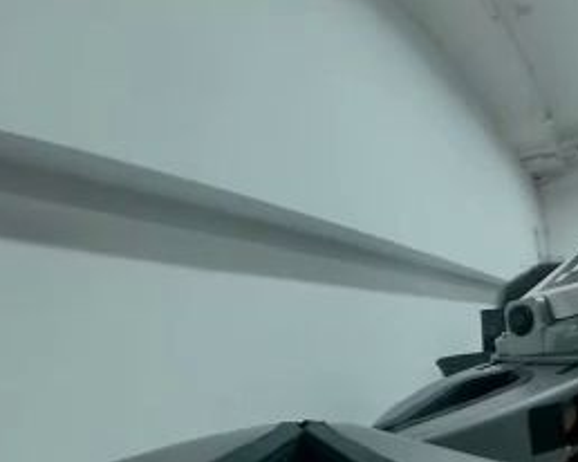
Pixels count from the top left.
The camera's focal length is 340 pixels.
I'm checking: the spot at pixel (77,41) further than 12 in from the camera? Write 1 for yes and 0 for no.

1

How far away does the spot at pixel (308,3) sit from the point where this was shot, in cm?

121.5 cm

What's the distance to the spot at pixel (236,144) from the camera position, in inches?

32.1 in

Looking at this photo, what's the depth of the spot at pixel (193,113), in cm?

75.3 cm

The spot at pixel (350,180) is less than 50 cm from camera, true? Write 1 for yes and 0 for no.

0

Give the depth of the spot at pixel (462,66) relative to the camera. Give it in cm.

245.4 cm

